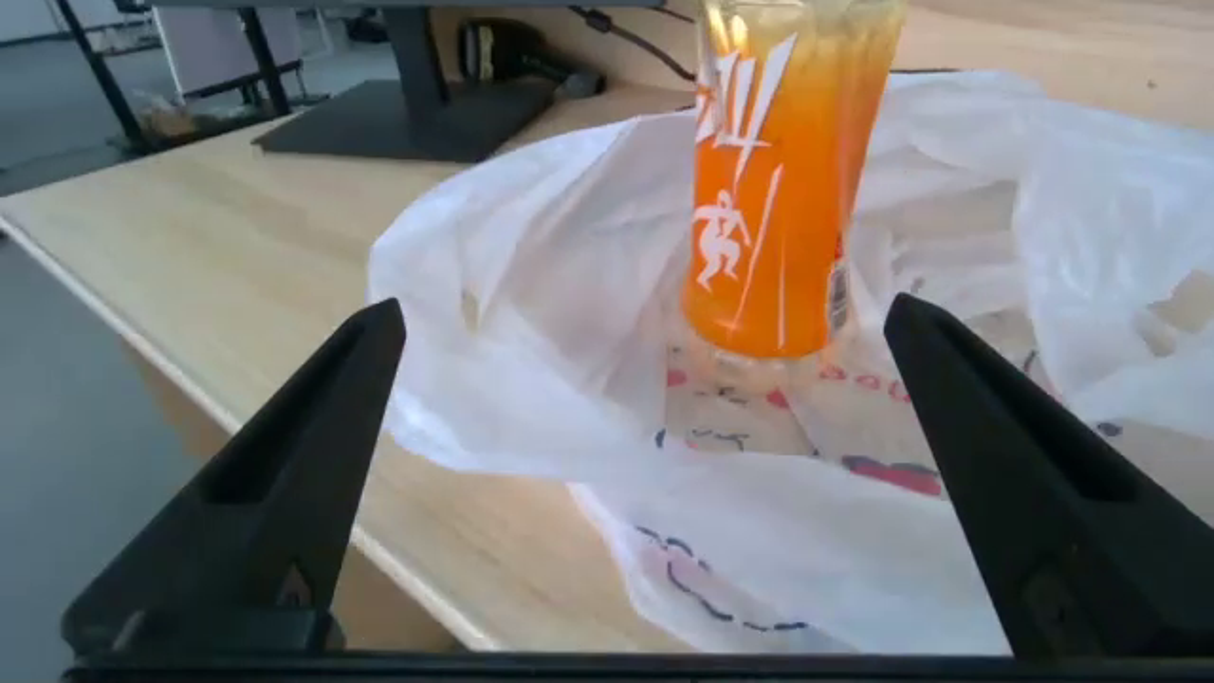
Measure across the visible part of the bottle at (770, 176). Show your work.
Real size ≈ 5.8 cm
Opposite edges: (695, 173), (858, 181)
Apparent size = √((858 - 695)² + (181 - 173)²) = 163 px
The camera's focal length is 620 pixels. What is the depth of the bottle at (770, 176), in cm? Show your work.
Distance = focal length · real size / apparent size = 620 · 5.8 / 163 = 22.1 cm
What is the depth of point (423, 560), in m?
0.20
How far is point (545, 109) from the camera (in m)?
0.58
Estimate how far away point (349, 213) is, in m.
0.42
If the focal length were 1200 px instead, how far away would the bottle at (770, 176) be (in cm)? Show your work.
Distance = focal length · real size / apparent size = 1200 · 5.8 / 163 = 42.7 cm
